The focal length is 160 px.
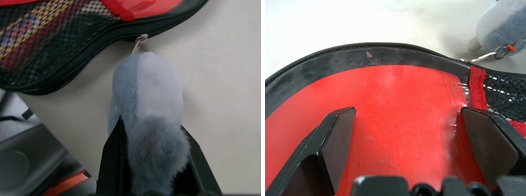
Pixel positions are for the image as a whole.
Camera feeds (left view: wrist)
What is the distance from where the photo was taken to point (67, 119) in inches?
6.45

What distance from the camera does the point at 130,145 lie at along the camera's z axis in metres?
0.062

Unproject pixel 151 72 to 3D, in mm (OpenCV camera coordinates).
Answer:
(11, -12, 78)

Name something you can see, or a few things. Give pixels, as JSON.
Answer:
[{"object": "small metal ring", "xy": [139, 43]}, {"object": "striped handle", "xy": [24, 29]}]

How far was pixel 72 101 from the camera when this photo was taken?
0.162m

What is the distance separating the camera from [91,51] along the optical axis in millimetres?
153

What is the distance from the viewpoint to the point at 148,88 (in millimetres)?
72

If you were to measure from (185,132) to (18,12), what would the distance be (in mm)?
183

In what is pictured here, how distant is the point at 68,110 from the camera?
0.163 m

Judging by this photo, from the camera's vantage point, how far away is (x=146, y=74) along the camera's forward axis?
7.6cm

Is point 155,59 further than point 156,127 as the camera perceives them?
Yes

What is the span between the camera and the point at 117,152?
0.199 ft

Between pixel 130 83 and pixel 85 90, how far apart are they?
0.098 metres

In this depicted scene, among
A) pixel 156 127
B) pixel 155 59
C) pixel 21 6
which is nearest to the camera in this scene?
pixel 156 127

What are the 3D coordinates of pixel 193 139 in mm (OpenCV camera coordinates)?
(28, 18, 68)

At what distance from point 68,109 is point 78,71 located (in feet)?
0.132

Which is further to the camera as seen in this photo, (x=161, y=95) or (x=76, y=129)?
(x=76, y=129)
